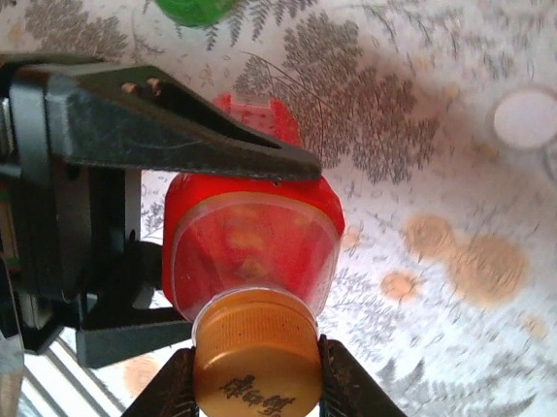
For a robot that picked up the orange cap at x=251, y=373, which way would it carry it to reach the white cap at x=525, y=116, left or right in the frame?
Answer:
Right.
Which way does the orange cap at x=251, y=373 have to go in the picture to reach the white cap at x=525, y=116? Up or down?
Answer:
Up.
The white cap at x=525, y=116 stays put while the orange cap at x=251, y=373 is moved to it. Is that move closer to the camera or farther from the camera?
Answer:
Farther.
